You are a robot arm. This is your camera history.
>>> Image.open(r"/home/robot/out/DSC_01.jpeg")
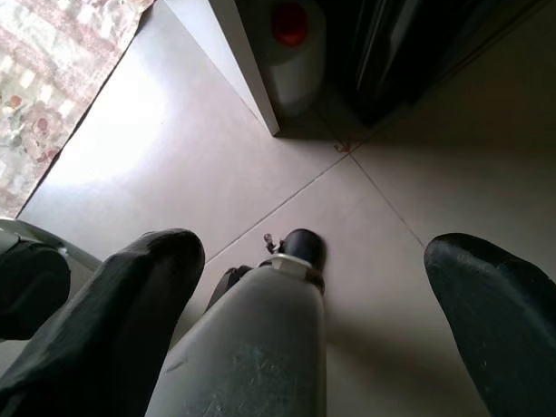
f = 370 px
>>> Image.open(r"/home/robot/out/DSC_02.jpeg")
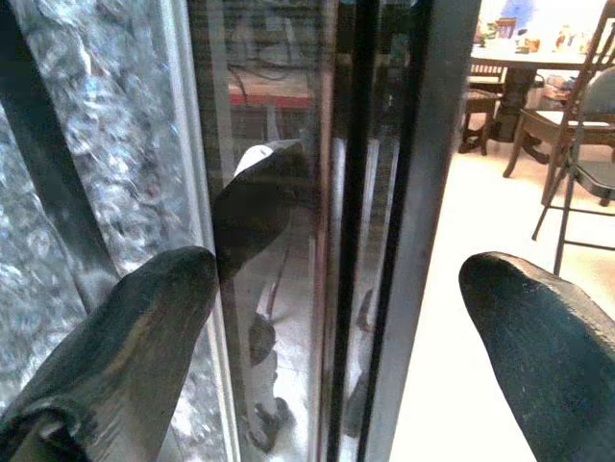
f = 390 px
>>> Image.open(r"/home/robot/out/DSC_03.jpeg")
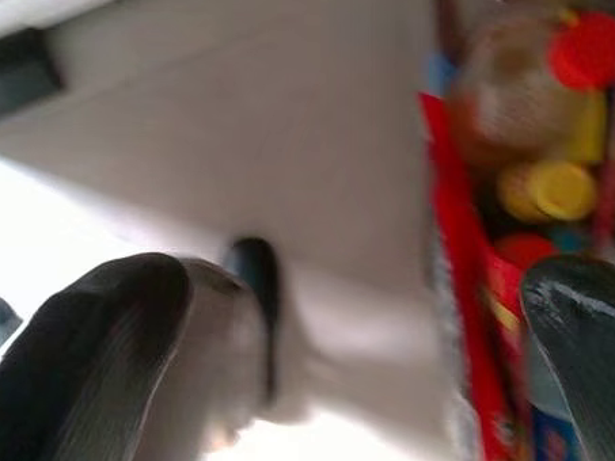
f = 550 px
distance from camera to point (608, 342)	75 millimetres.
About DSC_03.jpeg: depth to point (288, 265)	640 millimetres.
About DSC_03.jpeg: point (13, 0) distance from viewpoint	526 millimetres.
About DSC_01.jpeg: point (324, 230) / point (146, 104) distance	400 millimetres.
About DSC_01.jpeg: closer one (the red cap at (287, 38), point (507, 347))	Point (507, 347).
